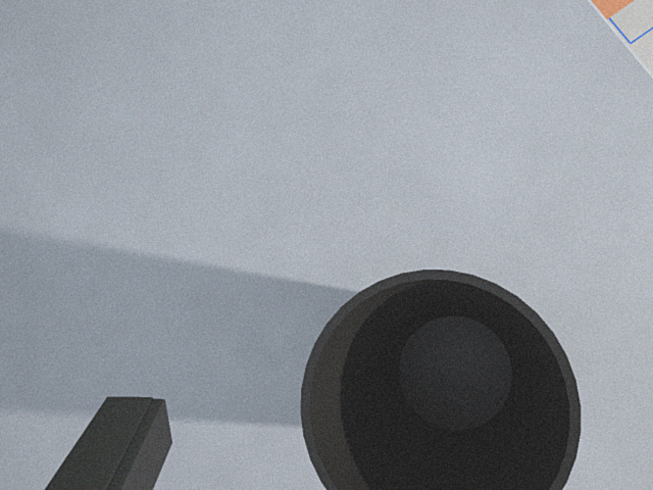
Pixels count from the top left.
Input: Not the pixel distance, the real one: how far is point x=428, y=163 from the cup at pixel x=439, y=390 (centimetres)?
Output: about 10.8 centimetres
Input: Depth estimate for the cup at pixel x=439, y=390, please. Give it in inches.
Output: about 10.7 inches
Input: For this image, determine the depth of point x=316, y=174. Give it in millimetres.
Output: about 302 millimetres
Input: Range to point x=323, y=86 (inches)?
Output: about 12.1 inches
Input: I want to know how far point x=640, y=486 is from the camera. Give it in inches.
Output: about 9.7 inches
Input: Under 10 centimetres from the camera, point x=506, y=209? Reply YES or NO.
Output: NO
